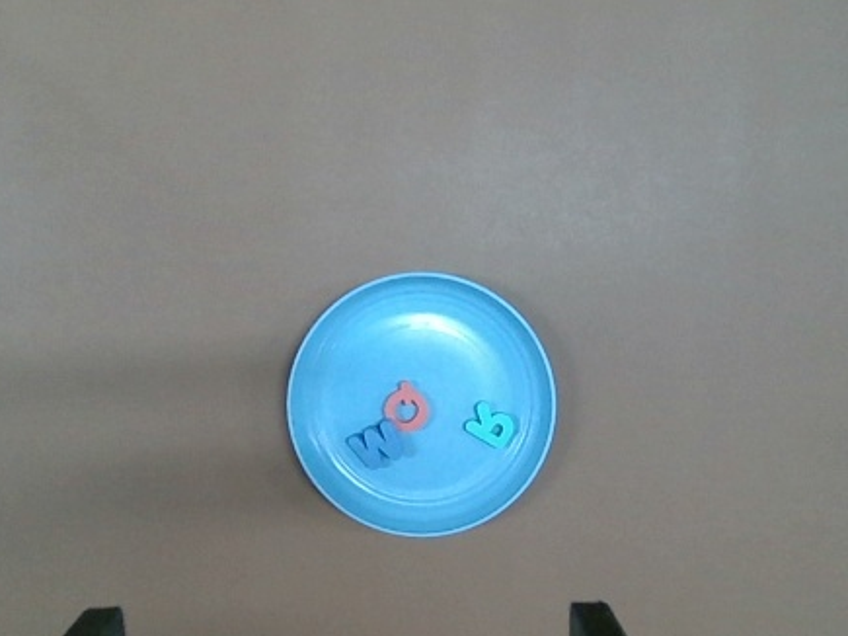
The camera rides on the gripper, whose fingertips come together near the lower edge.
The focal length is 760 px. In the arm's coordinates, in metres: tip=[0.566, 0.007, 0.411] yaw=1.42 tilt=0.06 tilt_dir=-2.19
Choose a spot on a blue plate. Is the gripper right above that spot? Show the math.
Blue plate: pixel (422, 402)
Where the gripper would land: (408, 370)
Gap right in the picture ≈ 0.010 m
Gap up in the picture ≈ -0.024 m
Picture right, in the arm's axes = (cos(yaw), sin(yaw)) = (cos(1.42), sin(1.42)) = (0.150, 0.989)
Picture up, in the arm's axes = (-sin(yaw), cos(yaw)) = (-0.989, 0.150)
Move = gap right * picture right + gap up * picture up = 0.010 * (0.150, 0.989) + (-0.024) * (-0.989, 0.150) = (0.025, 0.006) m
Goal = tip + move = (0.566, 0.007) + (0.025, 0.006) = (0.591, 0.013) m
Distance to move = sqrt(0.025^2 + 0.006^2) = 0.026 m
Lined up (within 0.02 m)? 0.026 >= 0.02, so no
